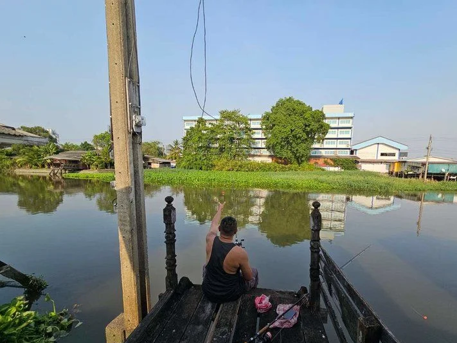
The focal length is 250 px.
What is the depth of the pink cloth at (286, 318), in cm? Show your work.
Edge pixels: (270, 327), (300, 306)
Actual size ≈ 44.9 cm
Apparent size = √((300 − 270)² + (327 − 306)²) = 37 px
Depth = focal length × actual size ÷ apparent size = 250 × 44.9 ÷ 37 = 303.4 cm
